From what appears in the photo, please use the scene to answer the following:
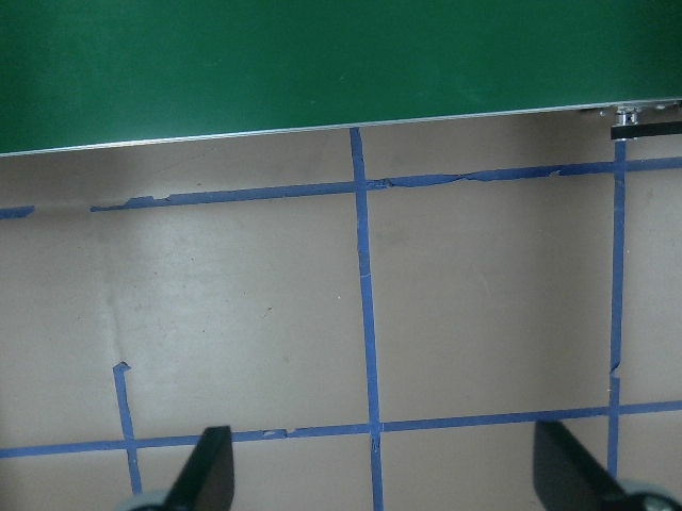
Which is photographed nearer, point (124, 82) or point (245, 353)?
point (124, 82)

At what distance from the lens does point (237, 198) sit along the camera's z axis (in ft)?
1.512

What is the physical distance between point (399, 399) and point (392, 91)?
29.8 cm

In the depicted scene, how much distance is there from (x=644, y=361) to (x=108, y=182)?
54.9 cm

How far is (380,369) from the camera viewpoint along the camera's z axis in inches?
19.34

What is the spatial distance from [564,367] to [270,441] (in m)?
0.306

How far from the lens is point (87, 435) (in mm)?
501

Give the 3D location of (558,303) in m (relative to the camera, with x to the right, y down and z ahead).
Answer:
(0.209, 0.048, 0.481)

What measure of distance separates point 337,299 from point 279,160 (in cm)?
14.3

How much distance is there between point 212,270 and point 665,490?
523 millimetres

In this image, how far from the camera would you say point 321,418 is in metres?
0.499

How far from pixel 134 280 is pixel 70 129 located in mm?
156

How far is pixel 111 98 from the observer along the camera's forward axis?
0.371 metres

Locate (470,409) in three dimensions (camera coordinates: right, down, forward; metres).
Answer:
(0.127, 0.157, 0.499)

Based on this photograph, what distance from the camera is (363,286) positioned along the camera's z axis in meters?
0.477

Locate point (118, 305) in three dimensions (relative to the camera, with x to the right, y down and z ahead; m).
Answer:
(-0.220, 0.049, 0.478)

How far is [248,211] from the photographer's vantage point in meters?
0.463

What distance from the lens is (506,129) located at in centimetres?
45.3

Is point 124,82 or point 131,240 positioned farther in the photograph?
point 131,240

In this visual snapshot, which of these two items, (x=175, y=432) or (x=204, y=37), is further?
(x=175, y=432)

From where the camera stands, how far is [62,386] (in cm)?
49.2
